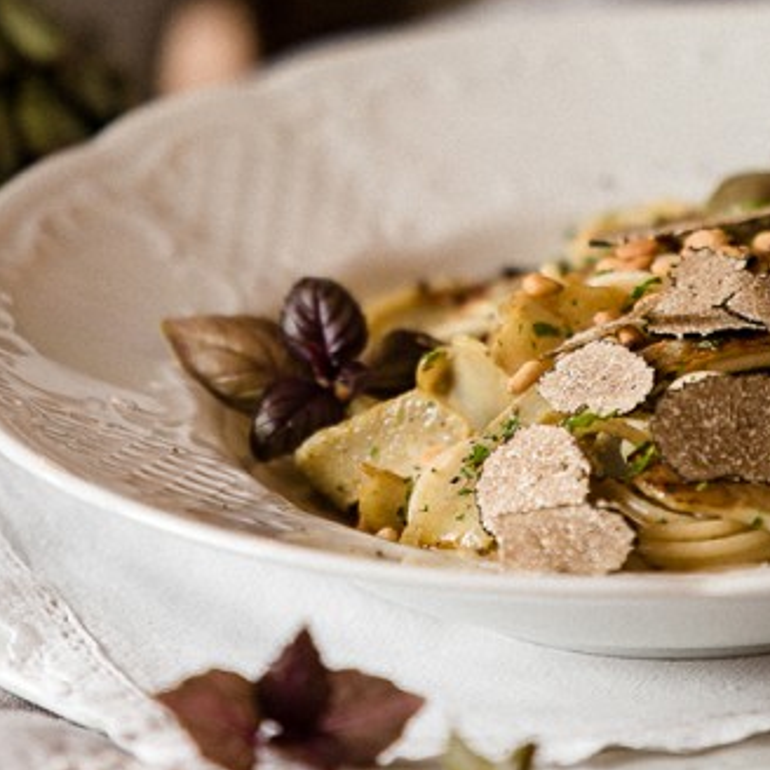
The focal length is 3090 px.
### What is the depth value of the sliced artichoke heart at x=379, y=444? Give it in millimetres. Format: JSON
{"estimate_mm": 576}

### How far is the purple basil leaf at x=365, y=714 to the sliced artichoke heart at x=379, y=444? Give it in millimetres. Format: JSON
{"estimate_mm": 77}

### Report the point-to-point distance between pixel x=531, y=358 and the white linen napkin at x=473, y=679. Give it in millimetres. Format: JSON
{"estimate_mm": 69}

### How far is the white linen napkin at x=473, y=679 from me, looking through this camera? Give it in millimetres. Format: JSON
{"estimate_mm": 532}

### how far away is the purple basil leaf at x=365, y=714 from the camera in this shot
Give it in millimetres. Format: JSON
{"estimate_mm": 510}

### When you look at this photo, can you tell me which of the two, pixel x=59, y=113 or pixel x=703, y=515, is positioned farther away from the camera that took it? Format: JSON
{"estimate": "pixel x=59, y=113"}

